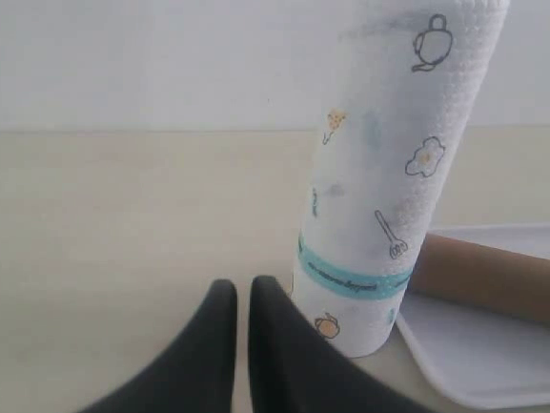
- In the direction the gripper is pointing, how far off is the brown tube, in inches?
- about 9.1 inches
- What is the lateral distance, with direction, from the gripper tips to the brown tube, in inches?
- right by 6.9 inches
